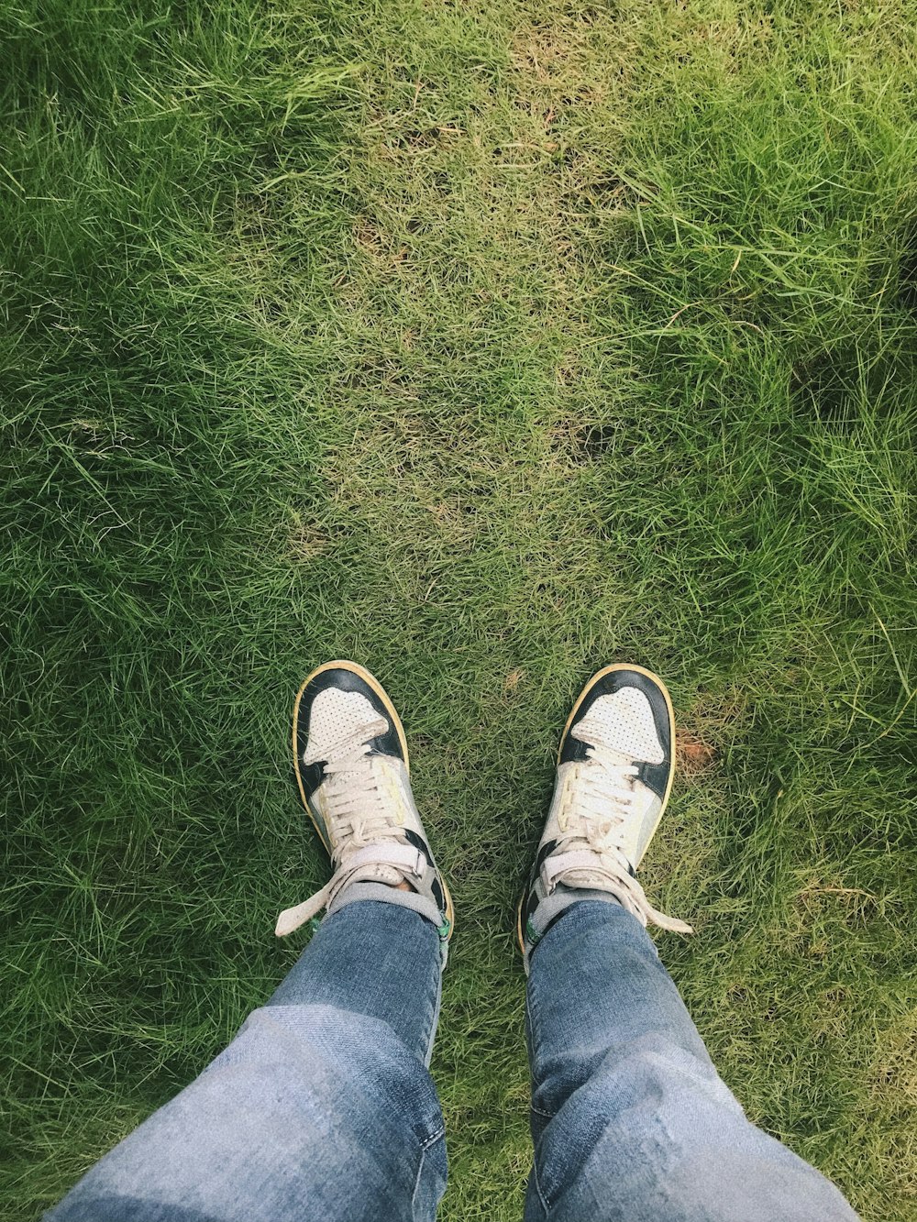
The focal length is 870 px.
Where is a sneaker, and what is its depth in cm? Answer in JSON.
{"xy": [361, 799], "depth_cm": 72.3}
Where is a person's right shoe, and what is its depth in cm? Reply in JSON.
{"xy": [604, 803], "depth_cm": 73.1}
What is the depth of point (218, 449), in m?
0.717
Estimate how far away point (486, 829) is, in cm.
74.4
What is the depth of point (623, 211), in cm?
73.2
